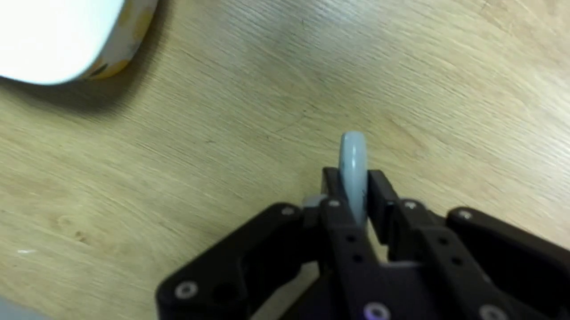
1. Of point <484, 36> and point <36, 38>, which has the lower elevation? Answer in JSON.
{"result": "point <484, 36>"}
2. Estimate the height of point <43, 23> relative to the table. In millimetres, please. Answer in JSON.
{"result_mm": 64}
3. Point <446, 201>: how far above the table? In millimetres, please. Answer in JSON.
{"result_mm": 0}
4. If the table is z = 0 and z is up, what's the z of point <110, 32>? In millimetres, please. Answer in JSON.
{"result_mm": 64}
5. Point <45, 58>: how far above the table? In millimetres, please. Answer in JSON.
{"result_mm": 66}
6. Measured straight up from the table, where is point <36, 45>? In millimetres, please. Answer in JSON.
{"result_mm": 65}
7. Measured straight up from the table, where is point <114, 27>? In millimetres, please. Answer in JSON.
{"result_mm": 62}
